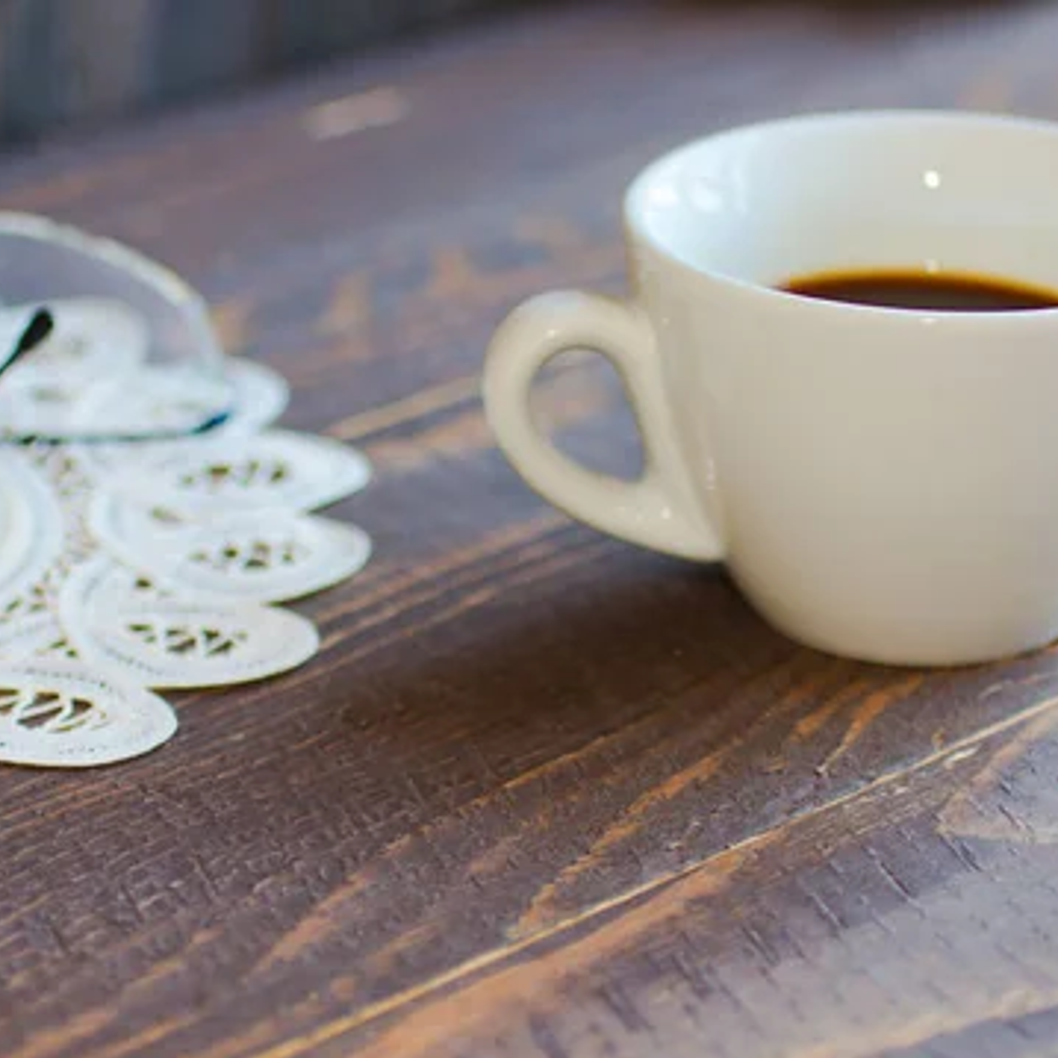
Looking through the camera, the white ceramic cup at 897,402 is about 45 cm away.
From where the picture was taken, the cup handle at 643,384 is about 48 cm away.
Judging from the image, the cup handle at 643,384 is about 5 cm long.
From the viewpoint of this photo, the white lace doily at 4,529 is 51 cm away.
